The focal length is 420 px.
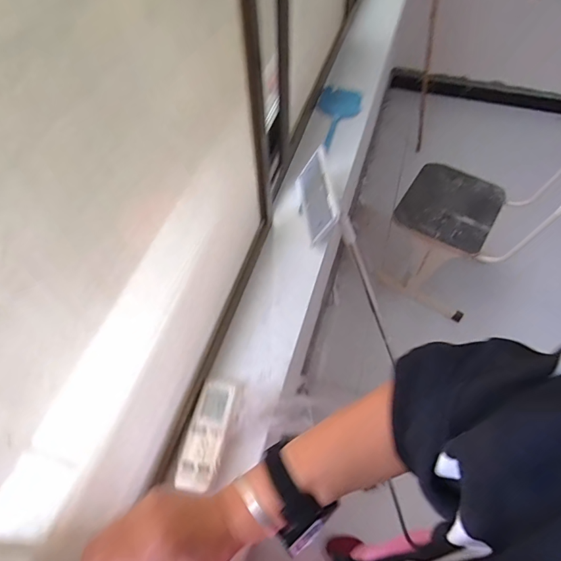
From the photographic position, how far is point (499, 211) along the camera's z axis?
56.54 inches

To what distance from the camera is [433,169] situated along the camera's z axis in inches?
56.79

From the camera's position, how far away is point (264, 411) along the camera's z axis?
1.970 feet

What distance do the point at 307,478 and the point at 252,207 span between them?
467 mm

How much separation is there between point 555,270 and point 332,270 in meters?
0.76

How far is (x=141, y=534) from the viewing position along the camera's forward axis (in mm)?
327

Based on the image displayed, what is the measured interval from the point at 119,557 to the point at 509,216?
4.925 ft

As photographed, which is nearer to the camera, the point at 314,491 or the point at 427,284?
the point at 314,491

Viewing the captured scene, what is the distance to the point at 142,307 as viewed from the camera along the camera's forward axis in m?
0.75

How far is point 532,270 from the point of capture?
4.658ft

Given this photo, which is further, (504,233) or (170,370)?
(504,233)

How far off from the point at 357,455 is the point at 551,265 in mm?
1352

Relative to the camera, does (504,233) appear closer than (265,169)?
No

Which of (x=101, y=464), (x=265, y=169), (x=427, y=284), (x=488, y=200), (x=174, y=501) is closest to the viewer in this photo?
(x=174, y=501)

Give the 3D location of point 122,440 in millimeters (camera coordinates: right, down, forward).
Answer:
(-205, 207, 540)

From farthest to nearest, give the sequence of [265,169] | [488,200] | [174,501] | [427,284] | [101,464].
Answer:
[427,284] > [488,200] > [265,169] > [101,464] > [174,501]

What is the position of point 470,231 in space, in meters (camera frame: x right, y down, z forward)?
(0.635, -0.164, 1.395)

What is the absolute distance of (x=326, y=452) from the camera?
0.37 meters

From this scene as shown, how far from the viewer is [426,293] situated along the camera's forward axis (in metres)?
1.61

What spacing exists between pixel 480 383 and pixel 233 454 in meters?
0.40

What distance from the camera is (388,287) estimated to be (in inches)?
66.04

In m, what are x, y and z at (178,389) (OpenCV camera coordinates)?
(-0.145, 0.156, 0.594)

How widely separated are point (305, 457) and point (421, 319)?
132.5 centimetres
